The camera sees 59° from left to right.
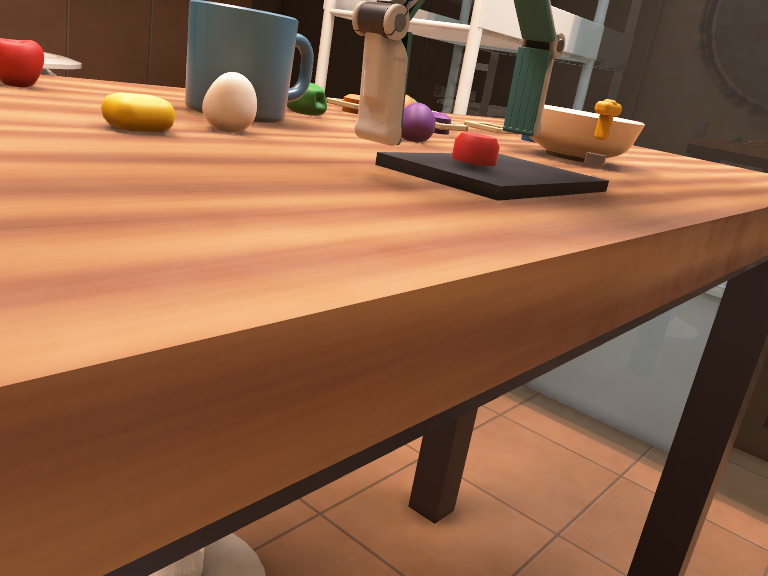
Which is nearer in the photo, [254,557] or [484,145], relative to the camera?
[484,145]

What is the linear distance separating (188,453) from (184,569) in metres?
0.98

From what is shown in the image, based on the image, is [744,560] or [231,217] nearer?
[231,217]

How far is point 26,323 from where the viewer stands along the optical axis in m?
0.14

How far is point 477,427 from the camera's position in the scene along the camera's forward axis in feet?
5.85

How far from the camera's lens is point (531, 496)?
1522 mm

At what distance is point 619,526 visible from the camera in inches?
57.85

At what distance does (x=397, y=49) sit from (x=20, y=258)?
0.23m

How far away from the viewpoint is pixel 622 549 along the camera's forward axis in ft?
4.58

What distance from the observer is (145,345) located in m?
0.14

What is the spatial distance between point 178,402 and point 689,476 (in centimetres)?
105.6

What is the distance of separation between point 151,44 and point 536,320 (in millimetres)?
2517

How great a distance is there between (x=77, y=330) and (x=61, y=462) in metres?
0.03

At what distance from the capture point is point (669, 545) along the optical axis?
106.5 centimetres

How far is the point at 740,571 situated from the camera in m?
1.39

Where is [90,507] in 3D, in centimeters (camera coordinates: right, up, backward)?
(-5.8, -4.3, -13.4)

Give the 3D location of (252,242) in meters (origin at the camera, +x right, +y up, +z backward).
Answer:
(-0.042, 0.014, -0.216)

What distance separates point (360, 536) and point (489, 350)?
3.772ft

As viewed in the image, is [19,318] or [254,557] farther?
[254,557]

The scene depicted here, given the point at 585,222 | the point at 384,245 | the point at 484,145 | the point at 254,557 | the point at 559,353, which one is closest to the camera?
the point at 384,245

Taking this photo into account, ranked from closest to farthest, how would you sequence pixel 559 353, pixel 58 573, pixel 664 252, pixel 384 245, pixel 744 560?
pixel 58 573 < pixel 384 245 < pixel 559 353 < pixel 664 252 < pixel 744 560

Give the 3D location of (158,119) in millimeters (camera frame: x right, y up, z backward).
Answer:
(-129, 97, -388)

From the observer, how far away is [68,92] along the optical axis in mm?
516
